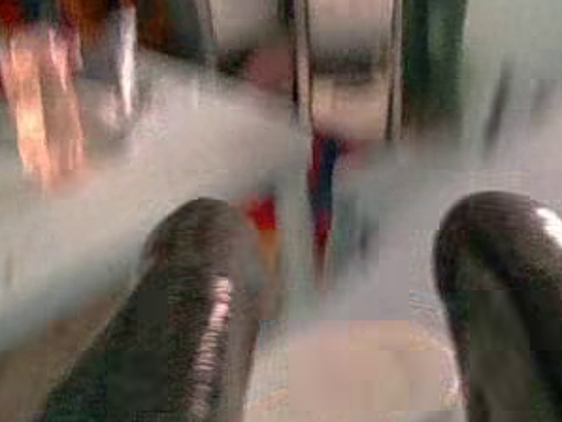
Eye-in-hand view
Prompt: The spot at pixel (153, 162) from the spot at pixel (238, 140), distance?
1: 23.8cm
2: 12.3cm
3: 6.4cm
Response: 2

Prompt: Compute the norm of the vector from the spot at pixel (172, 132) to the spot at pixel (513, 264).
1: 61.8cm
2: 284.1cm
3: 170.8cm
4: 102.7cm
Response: 4

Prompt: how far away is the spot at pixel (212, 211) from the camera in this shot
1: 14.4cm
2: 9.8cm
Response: 2

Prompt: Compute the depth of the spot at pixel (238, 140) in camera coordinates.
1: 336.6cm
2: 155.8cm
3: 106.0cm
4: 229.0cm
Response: 3

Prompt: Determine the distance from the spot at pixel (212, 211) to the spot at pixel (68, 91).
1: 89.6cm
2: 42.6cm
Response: 1

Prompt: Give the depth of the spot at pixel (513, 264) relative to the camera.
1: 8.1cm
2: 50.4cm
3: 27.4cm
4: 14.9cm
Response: 1

